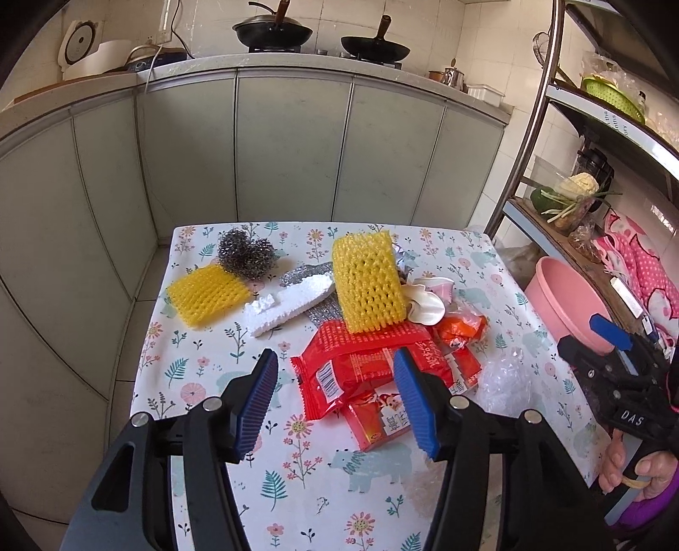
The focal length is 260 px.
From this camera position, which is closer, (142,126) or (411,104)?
(142,126)

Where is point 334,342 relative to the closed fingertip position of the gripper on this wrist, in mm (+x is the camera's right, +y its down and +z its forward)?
(-2, 8, 73)

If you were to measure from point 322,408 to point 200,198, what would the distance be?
966mm

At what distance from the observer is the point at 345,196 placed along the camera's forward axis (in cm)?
103.1

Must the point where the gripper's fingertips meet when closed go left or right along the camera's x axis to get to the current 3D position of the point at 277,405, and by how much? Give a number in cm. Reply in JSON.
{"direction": "left", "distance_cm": 4.8}

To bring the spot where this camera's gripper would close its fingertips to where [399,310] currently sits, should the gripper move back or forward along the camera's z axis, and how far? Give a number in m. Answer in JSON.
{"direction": "forward", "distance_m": 0.072}

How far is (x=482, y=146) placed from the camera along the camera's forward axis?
37.22 inches

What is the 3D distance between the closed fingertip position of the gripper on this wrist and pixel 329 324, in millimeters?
93

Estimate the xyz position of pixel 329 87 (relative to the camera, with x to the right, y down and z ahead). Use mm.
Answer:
(-29, -677, 691)

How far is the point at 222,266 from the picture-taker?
0.265 m

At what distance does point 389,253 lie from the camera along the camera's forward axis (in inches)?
7.93

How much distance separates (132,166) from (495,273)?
1070mm

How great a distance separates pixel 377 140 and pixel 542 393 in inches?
37.47

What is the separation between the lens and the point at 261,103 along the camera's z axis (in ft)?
2.236

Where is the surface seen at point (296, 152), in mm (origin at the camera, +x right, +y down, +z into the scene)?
(-149, -490, 849)

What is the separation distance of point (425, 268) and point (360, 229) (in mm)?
108

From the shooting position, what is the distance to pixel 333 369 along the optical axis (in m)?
0.183

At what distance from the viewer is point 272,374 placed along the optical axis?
0.344 feet

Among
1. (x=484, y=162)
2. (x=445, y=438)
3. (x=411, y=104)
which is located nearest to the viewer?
(x=445, y=438)

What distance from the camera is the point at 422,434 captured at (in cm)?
7.3

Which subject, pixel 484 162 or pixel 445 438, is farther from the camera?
pixel 484 162

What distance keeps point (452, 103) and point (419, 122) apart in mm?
183

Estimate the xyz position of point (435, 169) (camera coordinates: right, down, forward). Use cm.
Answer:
(43.1, -52.5, 101.1)

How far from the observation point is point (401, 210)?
1141 millimetres

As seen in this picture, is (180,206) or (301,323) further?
(180,206)

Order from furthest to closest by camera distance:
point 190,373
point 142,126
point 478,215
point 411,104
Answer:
point 478,215
point 411,104
point 142,126
point 190,373

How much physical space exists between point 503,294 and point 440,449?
354 mm
